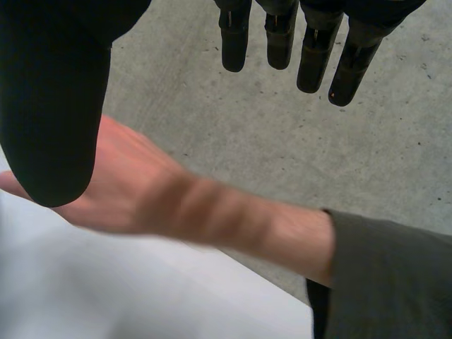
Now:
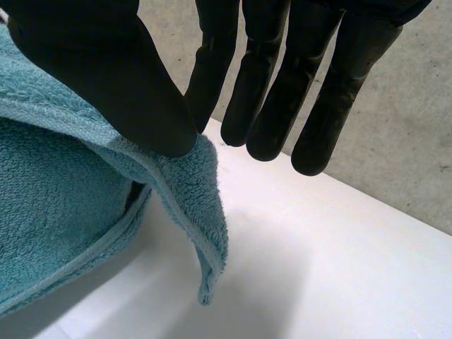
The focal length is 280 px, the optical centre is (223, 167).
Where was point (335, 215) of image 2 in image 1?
[183, 275]
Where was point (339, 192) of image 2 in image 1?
[193, 250]
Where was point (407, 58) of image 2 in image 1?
[249, 152]
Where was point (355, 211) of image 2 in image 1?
[201, 268]
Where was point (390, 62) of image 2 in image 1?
[238, 152]
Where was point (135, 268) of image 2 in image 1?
out of view
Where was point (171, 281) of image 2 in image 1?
out of view
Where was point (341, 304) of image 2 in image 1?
out of view
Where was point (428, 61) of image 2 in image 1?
[261, 157]
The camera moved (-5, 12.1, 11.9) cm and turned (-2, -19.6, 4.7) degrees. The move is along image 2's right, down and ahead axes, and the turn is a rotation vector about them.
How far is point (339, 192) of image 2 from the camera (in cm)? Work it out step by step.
In image 1: (193, 250)
Lens distortion: small
Corrected for the turn = (193, 250) rotated by (2, 19.6, -4.7) degrees = (297, 240)
Parallax in y = 240 - 192 = 48 px
Pixels from centre = 240 - 167 = 73 px
Depth = (focal length × move down - pixels from centre × move ahead) / parallax = (280 × 12.1 - 73 × 11.9) / 48 = (3388 - 868.7) / 48 = 2519.3 / 48 = 52.5 cm
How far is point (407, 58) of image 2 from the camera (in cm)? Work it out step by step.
In image 1: (249, 152)
Lens distortion: small
Corrected for the turn = (249, 152) rotated by (2, 19.6, -4.7) degrees = (351, 134)
Parallax in y = 134 - 58 = 76 px
Pixels from centre = 134 - 167 = -33 px
Depth = (focal length × move down - pixels from centre × move ahead) / parallax = (280 × 12.1 - (-33) × 11.9) / 76 = (3388 - (-392.7)) / 76 = 3780.7 / 76 = 49.7 cm
